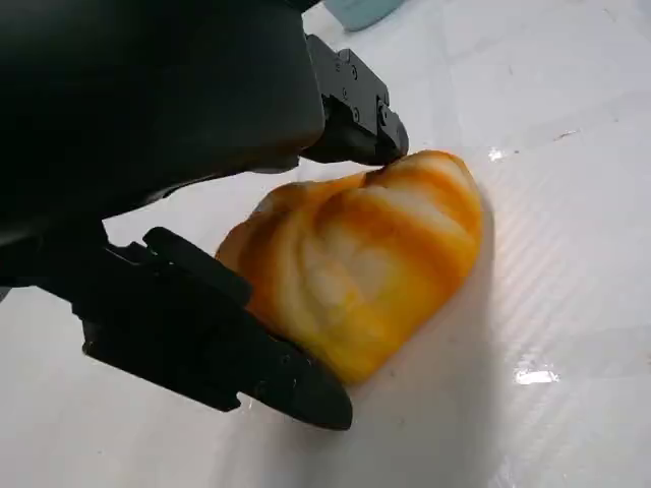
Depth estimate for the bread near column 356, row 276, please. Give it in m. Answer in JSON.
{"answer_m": 0.122}
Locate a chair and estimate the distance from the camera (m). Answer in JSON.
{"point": null, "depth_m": null}
